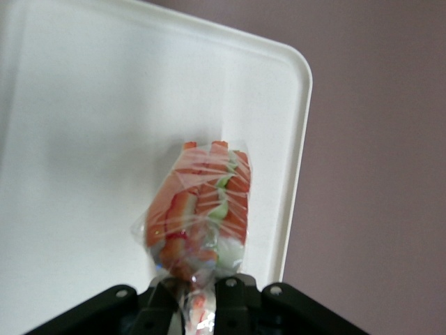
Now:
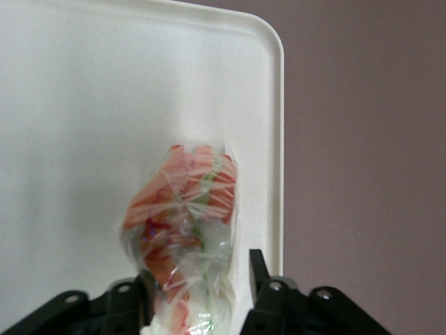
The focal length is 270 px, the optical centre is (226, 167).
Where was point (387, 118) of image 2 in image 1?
[387, 150]
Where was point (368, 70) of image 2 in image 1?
[380, 106]
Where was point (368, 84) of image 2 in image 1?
[378, 119]
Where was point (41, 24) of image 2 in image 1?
[105, 33]
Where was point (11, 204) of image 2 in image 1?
[70, 192]
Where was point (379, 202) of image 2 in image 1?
[368, 220]
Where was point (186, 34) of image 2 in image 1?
[230, 56]
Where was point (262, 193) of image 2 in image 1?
[275, 203]
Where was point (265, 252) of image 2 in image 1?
[271, 252]
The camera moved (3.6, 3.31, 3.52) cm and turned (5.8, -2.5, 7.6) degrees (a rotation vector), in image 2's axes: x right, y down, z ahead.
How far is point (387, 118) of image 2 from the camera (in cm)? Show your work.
Match in image 1: (387, 150)
Lens distortion: small
Corrected for the turn = (387, 150) rotated by (-5.8, 2.5, -7.6) degrees = (400, 155)
Parallax in y = 155 − 118 = 37 px
Pixels from centre = 155 − 167 = -12 px
Depth = (focal length × move down − pixels from centre × move ahead) / parallax = (270 × 3.31 − (-12) × 3.52) / 37 = (893.7 − (-42.24)) / 37 = 935.94 / 37 = 25.3 cm
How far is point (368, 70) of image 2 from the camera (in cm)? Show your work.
Match in image 1: (380, 106)
Lens distortion: small
Corrected for the turn = (380, 106) rotated by (-5.8, 2.5, -7.6) degrees = (385, 112)
Parallax in y = 112 − 70 = 42 px
Pixels from centre = 112 − 167 = -55 px
Depth = (focal length × move down − pixels from centre × move ahead) / parallax = (270 × 3.31 − (-55) × 3.52) / 42 = (893.7 − (-193.6)) / 42 = 1087.3 / 42 = 25.9 cm
